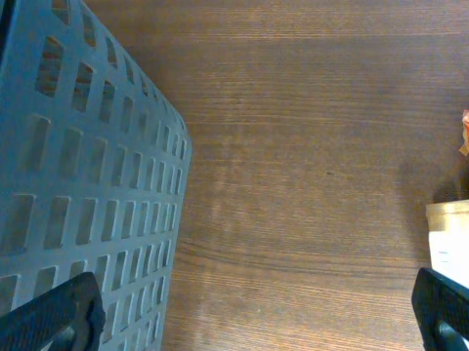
The along-axis distance from the fingertips to the grey slotted basket at (67, 208) works out to 0.07 m.
